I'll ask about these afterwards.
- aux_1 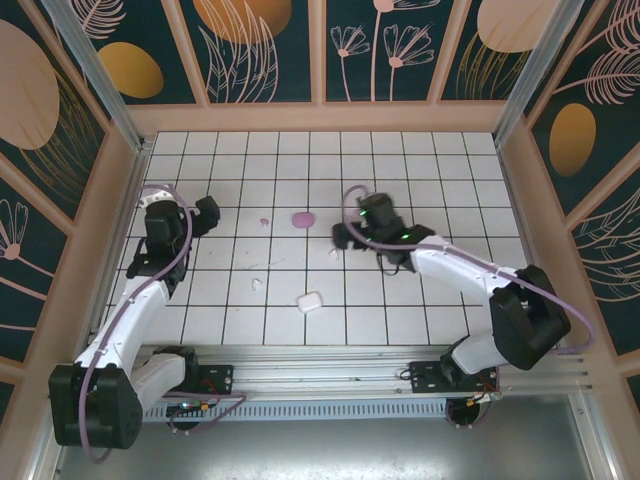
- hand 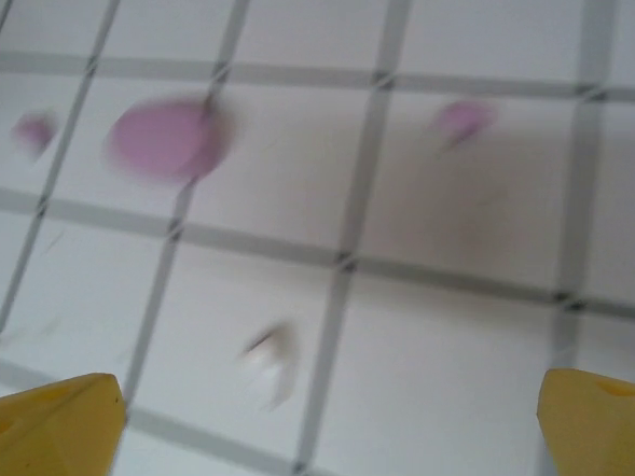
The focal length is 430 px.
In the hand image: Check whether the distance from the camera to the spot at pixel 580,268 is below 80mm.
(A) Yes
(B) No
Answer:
B
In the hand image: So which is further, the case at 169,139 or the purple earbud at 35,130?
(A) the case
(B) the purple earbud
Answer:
B
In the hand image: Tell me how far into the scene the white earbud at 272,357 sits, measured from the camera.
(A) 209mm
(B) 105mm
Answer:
A
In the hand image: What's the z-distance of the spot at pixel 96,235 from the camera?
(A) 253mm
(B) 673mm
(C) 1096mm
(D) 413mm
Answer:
A
